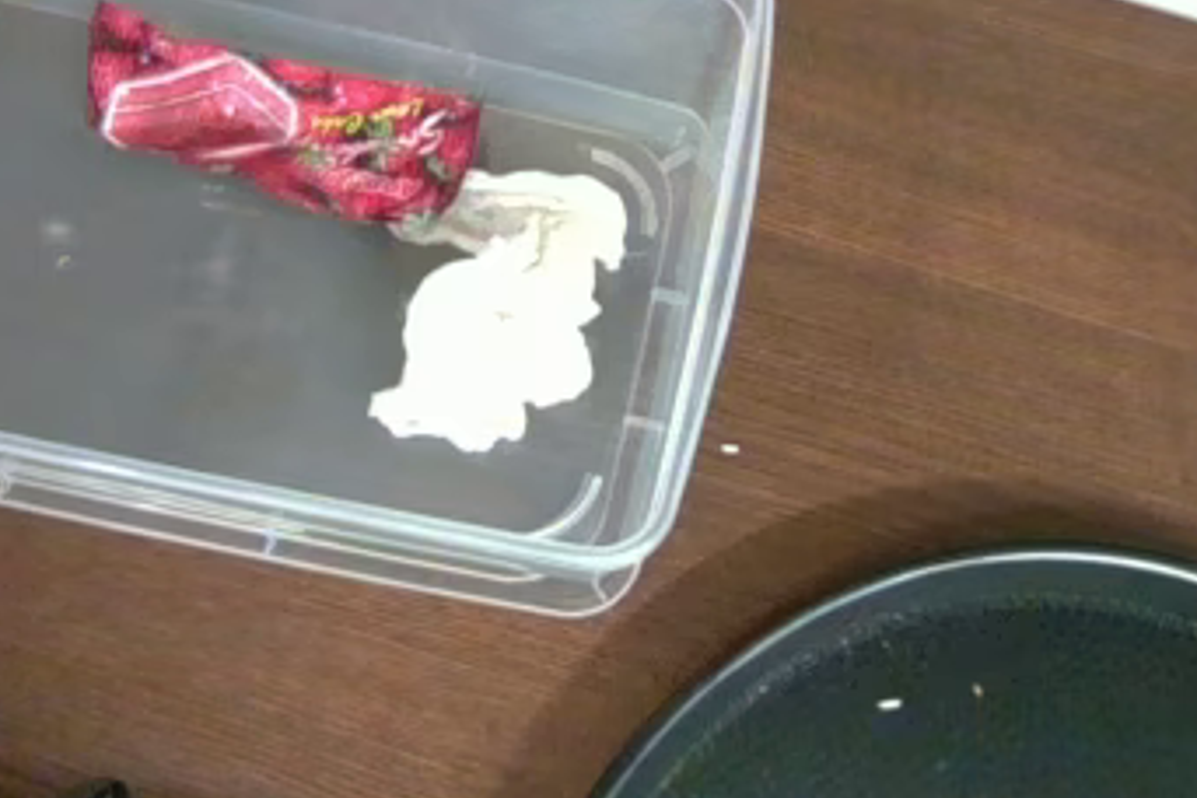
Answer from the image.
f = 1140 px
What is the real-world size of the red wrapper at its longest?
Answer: approximately 133mm
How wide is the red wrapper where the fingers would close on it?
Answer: approximately 44mm
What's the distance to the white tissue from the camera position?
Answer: approximately 372mm
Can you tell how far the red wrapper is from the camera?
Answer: approximately 380mm
